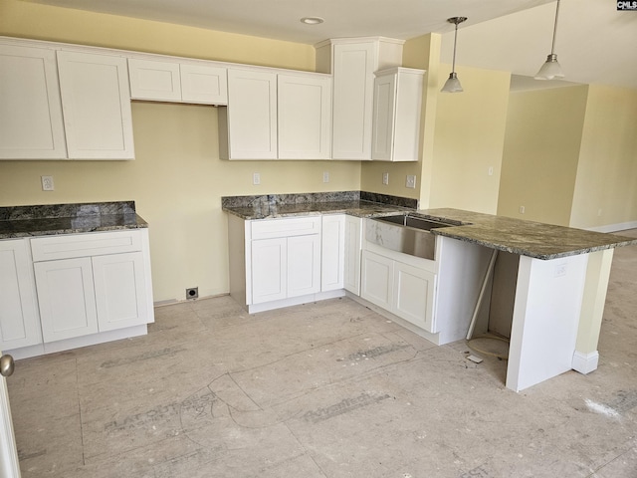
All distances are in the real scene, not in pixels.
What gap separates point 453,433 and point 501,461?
0.85 ft

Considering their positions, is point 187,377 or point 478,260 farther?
point 478,260

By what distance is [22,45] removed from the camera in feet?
9.06

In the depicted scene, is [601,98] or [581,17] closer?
[581,17]

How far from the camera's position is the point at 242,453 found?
205 centimetres

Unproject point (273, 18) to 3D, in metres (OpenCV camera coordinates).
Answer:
(-0.35, -1.70, 3.27)

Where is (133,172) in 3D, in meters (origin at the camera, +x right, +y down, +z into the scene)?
(-1.54, -0.55, 3.53)

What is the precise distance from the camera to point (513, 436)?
85.8 inches

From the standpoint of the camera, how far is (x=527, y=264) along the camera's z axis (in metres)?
2.40

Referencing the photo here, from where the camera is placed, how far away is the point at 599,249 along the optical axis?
8.10 ft

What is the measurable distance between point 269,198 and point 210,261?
83 centimetres

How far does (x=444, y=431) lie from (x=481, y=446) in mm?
188

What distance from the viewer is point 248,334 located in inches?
132

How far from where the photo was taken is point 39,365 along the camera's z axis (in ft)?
9.27

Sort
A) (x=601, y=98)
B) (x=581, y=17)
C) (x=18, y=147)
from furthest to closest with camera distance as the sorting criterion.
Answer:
(x=601, y=98) > (x=581, y=17) > (x=18, y=147)

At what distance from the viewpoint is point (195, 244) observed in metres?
3.91

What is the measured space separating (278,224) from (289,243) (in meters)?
0.20

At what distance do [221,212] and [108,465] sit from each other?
7.86 ft

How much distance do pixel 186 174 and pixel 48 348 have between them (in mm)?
1708

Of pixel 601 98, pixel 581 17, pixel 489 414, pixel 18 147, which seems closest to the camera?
pixel 489 414

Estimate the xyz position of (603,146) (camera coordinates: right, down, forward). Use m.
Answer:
(4.67, -1.51, 6.91)

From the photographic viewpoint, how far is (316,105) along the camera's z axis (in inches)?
153

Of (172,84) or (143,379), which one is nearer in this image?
(143,379)
